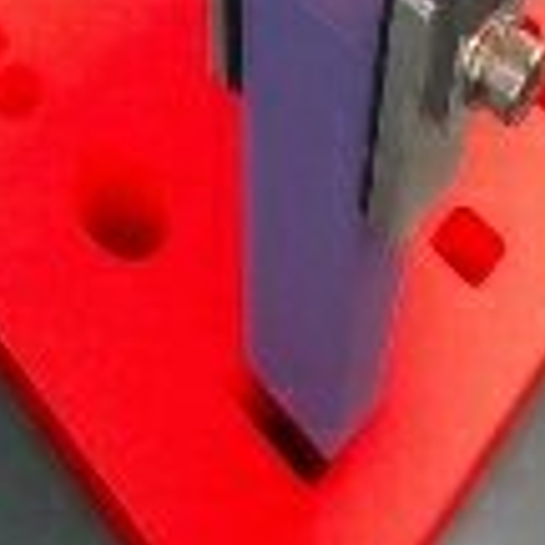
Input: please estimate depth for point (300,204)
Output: About 15.2 centimeters.
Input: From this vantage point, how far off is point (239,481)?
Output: About 21.8 centimeters.
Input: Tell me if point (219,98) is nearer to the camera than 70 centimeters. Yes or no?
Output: Yes.
